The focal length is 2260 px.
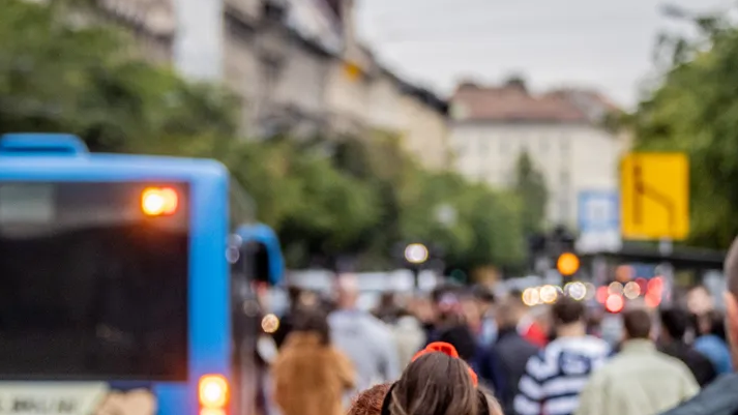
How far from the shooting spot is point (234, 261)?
15.2 metres

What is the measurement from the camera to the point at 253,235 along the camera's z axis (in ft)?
63.5

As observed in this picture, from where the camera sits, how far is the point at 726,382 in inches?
127

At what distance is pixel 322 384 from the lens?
44.7 ft

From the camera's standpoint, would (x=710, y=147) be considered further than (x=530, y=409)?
Yes

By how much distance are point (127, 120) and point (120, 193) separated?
45.1m

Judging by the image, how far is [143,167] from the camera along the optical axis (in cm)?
1387

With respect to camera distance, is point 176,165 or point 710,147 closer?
point 176,165

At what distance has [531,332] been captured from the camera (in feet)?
74.0

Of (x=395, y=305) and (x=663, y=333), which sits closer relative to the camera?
(x=663, y=333)

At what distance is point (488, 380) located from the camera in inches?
709

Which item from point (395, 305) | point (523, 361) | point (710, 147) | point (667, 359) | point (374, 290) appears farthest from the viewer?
point (374, 290)

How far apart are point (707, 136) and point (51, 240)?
69.9ft

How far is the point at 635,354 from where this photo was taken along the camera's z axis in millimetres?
11728

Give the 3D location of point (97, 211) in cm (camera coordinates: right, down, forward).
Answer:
(-166, 3, 1393)

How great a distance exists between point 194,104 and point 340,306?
5054cm

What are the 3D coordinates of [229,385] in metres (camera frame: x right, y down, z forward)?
(-0.85, 1.09, 13.80)

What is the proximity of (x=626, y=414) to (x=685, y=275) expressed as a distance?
1698 inches

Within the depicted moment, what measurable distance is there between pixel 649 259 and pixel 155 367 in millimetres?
13531

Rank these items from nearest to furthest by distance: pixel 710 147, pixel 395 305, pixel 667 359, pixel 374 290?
pixel 667 359, pixel 395 305, pixel 710 147, pixel 374 290

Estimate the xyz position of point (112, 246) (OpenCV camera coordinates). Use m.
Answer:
(-1.57, 0.24, 13.89)

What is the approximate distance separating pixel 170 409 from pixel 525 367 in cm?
299

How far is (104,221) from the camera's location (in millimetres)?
13918
